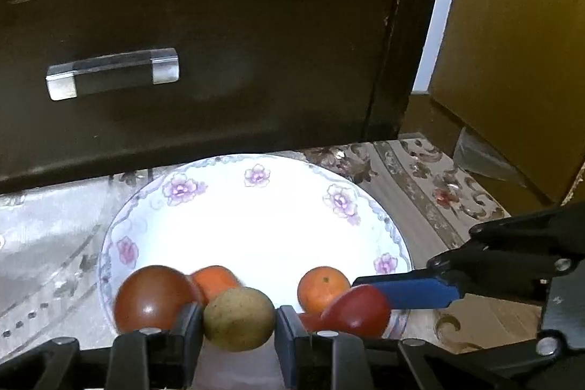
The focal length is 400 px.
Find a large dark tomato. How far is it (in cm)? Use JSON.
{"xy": [154, 294], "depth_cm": 16.8}
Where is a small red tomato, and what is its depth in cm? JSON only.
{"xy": [362, 309], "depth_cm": 16.4}
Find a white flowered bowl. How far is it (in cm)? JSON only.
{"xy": [264, 217], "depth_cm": 27.5}
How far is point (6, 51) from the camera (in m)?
0.217
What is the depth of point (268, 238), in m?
0.265
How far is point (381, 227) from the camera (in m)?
0.243
